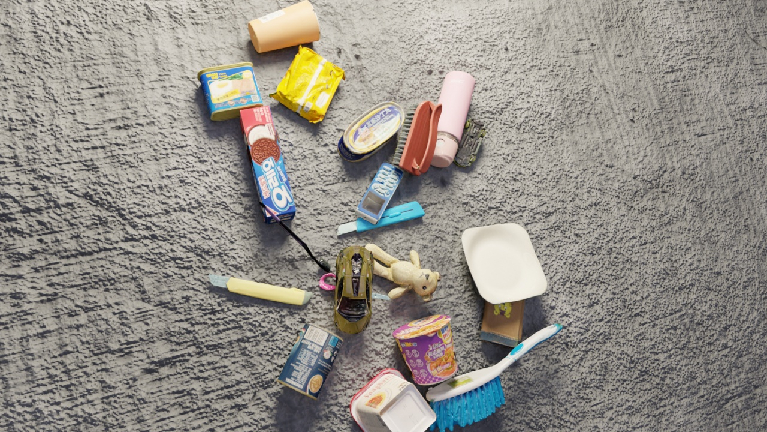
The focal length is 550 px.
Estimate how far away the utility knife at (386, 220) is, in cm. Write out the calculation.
Opposite edges: (337, 229), (422, 208)
True span parallel to the image plane ≈ 17.0 cm
Span in pixels = sqrt((422 - 337)^2 + (229 - 208)^2) = 88 px
Distance = focal length * true span / span in pixels = 550 * 17.0 / 88 = 106.2 cm
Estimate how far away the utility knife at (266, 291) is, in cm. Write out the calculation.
Opposite edges: (210, 282), (310, 299)
True span parallel to the image plane ≈ 17.8 cm
Span in pixels = sqrt((310 - 210)^2 + (299 - 282)^2) = 101 px
Distance = focal length * true span / span in pixels = 550 * 17.8 / 101 = 96.9 cm
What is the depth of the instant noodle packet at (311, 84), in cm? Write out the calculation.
Opposite edges: (326, 59), (294, 112)
True span parallel to the image plane ≈ 12.0 cm
Span in pixels = sqrt((326 - 294)^2 + (112 - 59)^2) = 62 px
Distance = focal length * true span / span in pixels = 550 * 12.0 / 62 = 106.5 cm
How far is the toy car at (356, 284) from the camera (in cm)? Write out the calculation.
Opposite edges: (355, 245), (351, 334)
True span parallel to the image plane ≈ 15.8 cm
Span in pixels = sqrt((355 - 351)^2 + (334 - 245)^2) = 89 px
Distance = focal length * true span / span in pixels = 550 * 15.8 / 89 = 97.6 cm
